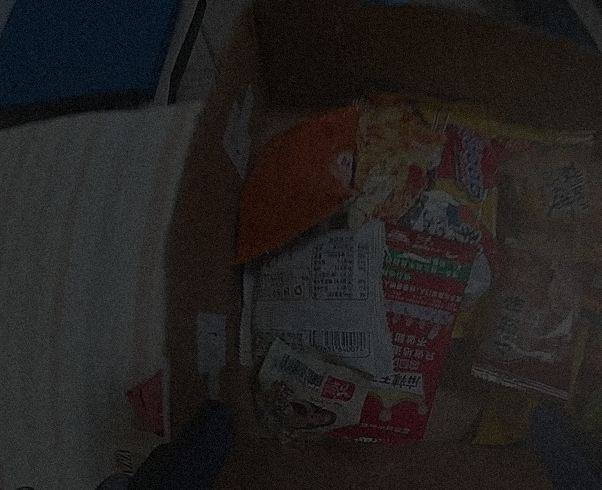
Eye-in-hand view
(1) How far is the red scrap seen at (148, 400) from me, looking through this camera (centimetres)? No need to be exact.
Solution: 23cm
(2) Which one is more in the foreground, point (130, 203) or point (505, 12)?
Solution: point (130, 203)
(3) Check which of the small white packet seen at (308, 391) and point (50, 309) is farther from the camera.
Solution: point (50, 309)
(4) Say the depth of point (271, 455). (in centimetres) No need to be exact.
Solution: 19cm
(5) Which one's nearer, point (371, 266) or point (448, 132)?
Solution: point (371, 266)
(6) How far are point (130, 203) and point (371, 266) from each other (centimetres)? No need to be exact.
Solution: 20cm
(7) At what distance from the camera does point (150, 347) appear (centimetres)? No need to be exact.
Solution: 25cm
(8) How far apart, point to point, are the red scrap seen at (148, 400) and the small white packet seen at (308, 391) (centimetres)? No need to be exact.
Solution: 11cm
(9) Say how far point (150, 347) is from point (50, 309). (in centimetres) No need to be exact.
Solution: 10cm
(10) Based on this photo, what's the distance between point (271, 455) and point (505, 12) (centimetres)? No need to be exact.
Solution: 169cm
